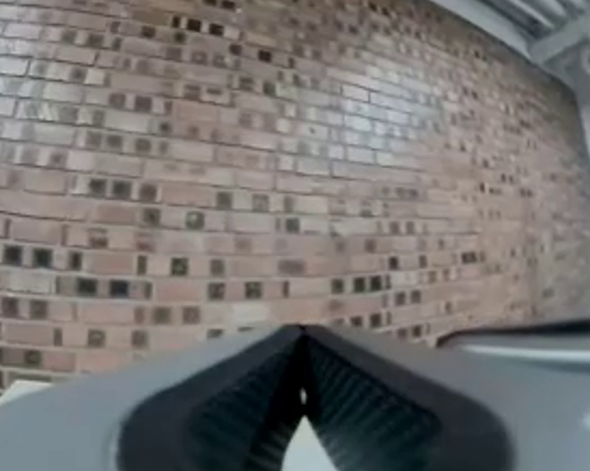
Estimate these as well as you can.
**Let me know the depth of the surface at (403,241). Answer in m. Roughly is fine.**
1.05 m

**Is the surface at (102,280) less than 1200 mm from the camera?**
yes

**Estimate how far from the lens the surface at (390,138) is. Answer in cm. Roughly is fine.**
106 cm

